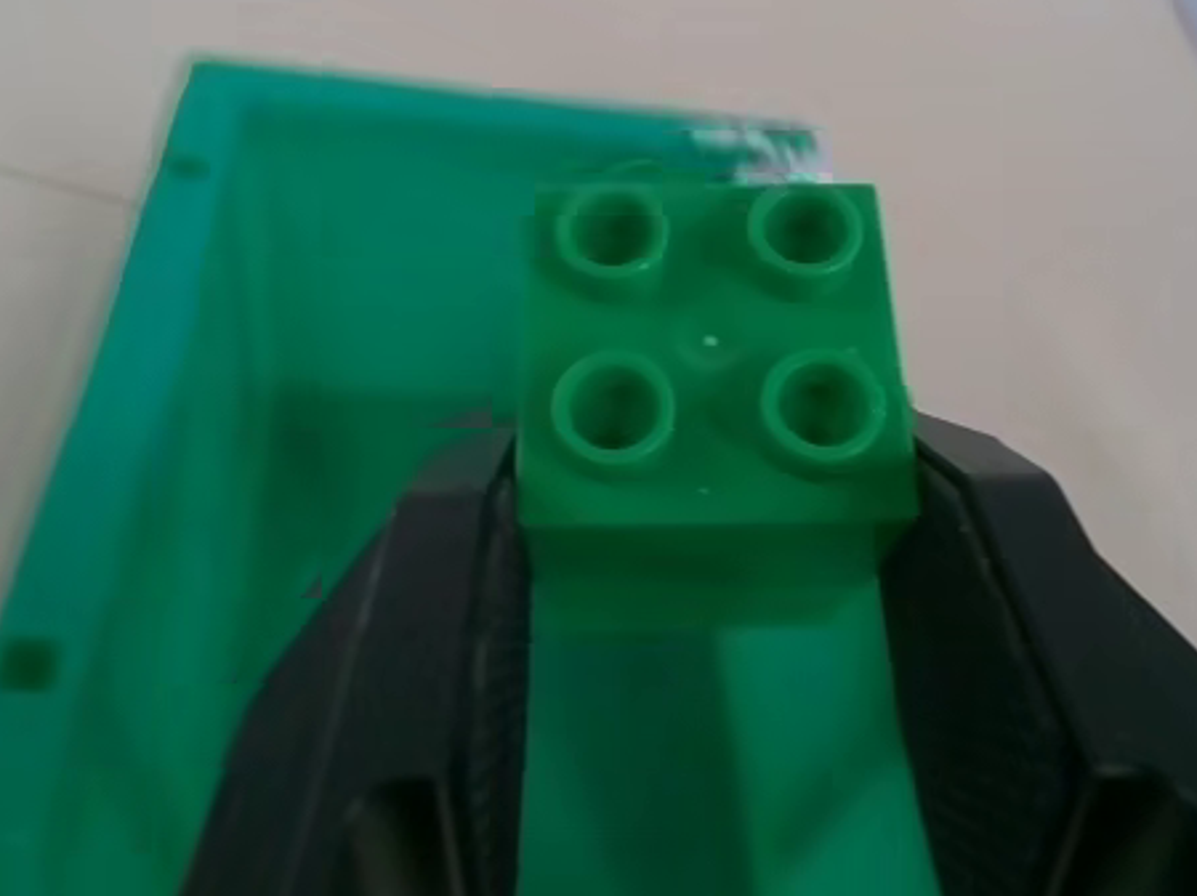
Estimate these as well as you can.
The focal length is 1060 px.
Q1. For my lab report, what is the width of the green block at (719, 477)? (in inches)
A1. 1.2

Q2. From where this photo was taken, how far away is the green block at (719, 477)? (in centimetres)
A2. 8.1

